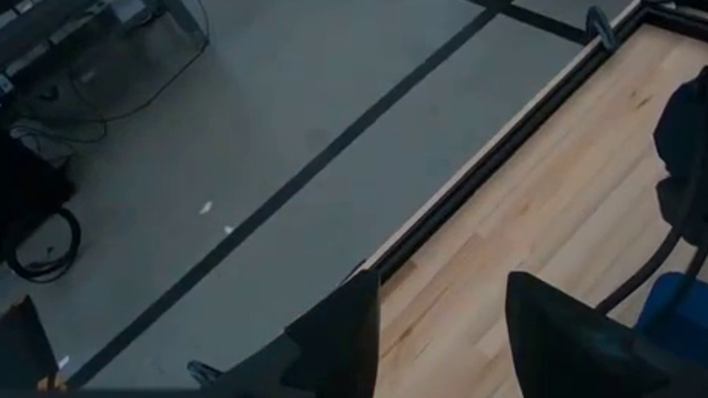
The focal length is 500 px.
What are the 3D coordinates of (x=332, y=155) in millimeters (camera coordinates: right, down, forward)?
(-82, -172, 2032)

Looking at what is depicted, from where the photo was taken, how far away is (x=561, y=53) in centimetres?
195.2

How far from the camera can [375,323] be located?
0.10 m

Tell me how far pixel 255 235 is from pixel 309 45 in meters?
1.11

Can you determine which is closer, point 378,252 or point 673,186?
point 673,186

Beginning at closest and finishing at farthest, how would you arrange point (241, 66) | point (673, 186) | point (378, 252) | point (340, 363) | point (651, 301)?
point (340, 363) < point (673, 186) < point (651, 301) < point (378, 252) < point (241, 66)

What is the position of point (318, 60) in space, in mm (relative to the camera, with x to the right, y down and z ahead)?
(-164, -663, 2436)

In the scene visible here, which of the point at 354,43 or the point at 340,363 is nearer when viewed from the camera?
the point at 340,363

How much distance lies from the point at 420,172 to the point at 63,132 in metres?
1.97

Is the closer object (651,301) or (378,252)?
(651,301)

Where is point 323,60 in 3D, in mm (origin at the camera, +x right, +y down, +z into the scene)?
(-141, -660, 2423)

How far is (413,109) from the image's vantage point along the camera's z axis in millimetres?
2034

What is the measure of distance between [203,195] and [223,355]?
2.416 feet

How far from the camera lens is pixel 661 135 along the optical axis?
0.30m

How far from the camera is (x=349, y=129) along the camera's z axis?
2088mm

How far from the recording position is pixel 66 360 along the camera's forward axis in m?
1.87

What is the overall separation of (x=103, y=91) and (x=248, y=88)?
94.5 centimetres

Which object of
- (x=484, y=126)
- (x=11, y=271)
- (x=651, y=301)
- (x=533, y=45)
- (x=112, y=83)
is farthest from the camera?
(x=112, y=83)

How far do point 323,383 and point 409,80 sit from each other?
7.097 ft

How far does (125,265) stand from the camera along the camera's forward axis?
80.85 inches

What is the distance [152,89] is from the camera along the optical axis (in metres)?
2.73

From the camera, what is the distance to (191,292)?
186.0cm

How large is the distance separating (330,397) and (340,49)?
8.142ft
